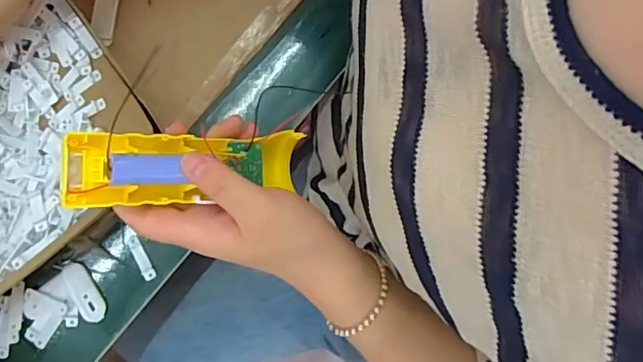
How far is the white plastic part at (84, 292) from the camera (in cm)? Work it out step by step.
Endpoints: (67, 264), (100, 321)
True span ≈ 5.3 cm
Apparent span = √((100 − 67)² + (321 − 264)²) = 66 px
Focal length ≈ 490 px
Distance = focal length × true span ÷ apparent span = 490 × 5.3 ÷ 66 = 39.3 cm
